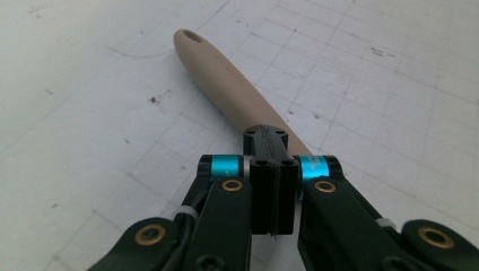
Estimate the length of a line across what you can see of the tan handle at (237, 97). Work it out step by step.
Physical size: about 1.9 cm
Endpoints: (223, 111), (251, 85)
Apparent size = sqrt((251 - 223)^2 + (111 - 85)^2) = 38 px
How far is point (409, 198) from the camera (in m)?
0.113
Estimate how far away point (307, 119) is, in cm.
13.3
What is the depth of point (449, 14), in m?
0.191
